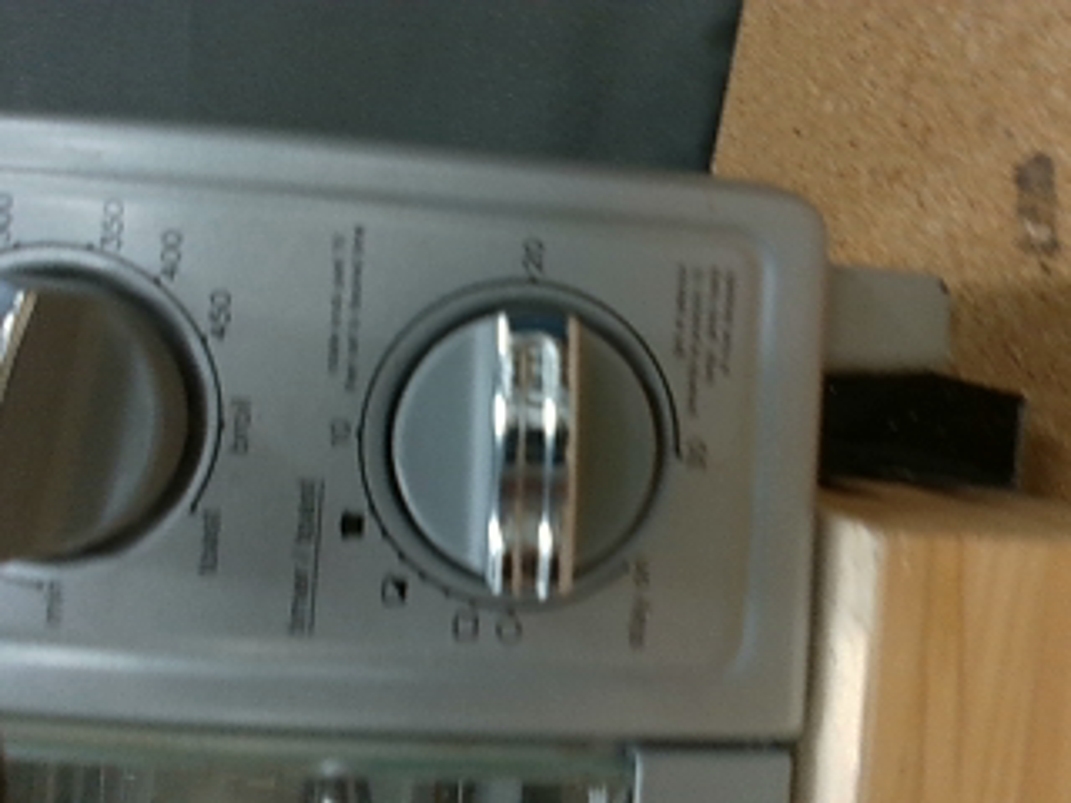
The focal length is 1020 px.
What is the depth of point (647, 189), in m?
0.14
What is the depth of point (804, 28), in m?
0.33
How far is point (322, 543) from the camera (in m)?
0.14
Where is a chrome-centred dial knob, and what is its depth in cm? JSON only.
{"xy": [527, 429], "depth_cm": 11.9}
